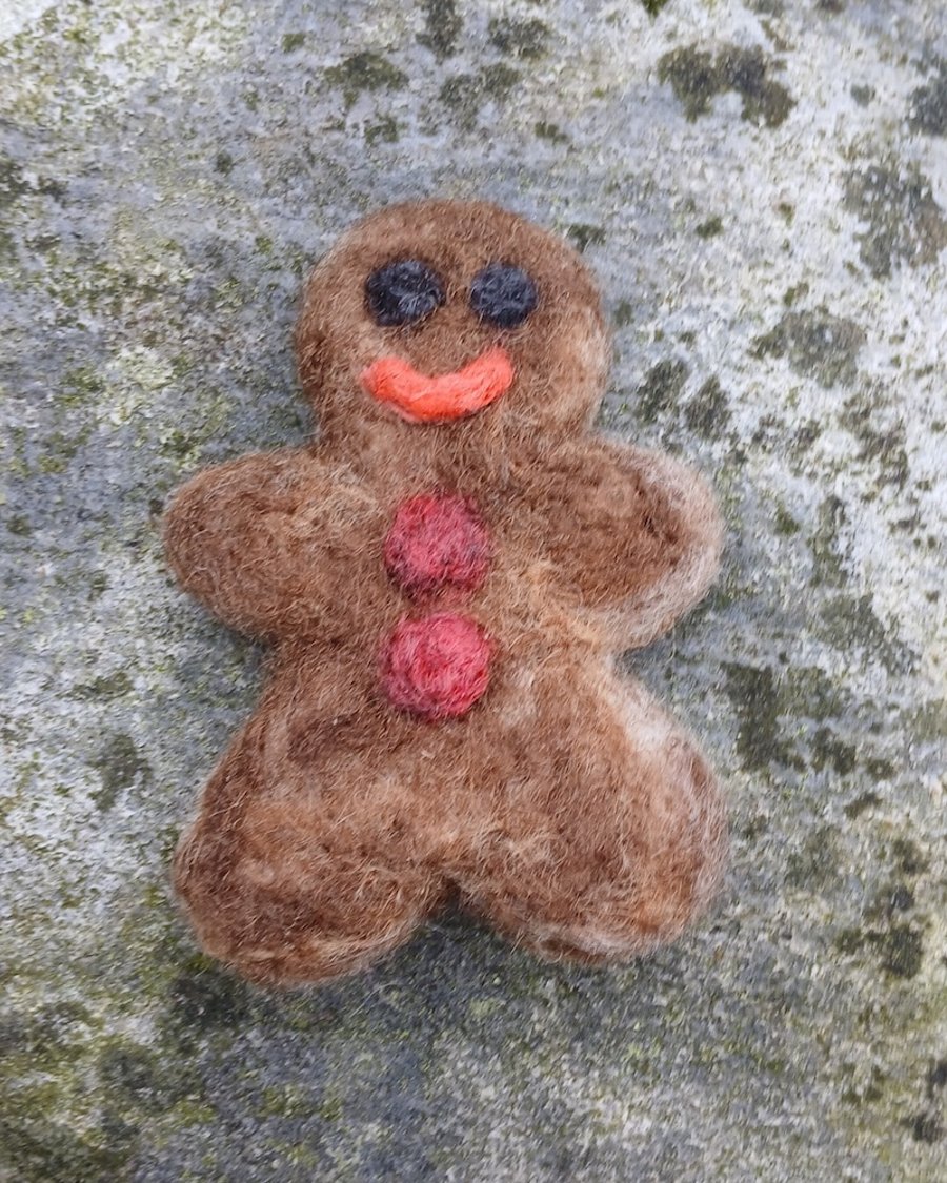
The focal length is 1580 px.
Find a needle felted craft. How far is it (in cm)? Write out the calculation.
Pixel: (450, 621)
Endpoints: (403, 940), (462, 207)
Size in the image = √((462 − 403)² + (940 − 207)²) = 735 px
True size ≈ 9.1 cm
Depth = focal length × true size ÷ size in the image = 1580 × 9.1 ÷ 735 = 19.6 cm
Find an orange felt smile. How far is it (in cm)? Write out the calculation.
Pixel: (438, 387)
Endpoints: (367, 390), (511, 381)
Size in the image = √((511 − 367)² + (390 − 381)²) = 144 px
True size ≈ 1.8 cm
Depth = focal length × true size ÷ size in the image = 1580 × 1.8 ÷ 144 = 19.8 cm
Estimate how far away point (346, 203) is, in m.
0.22
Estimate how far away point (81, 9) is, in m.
0.22
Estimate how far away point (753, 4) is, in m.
0.23
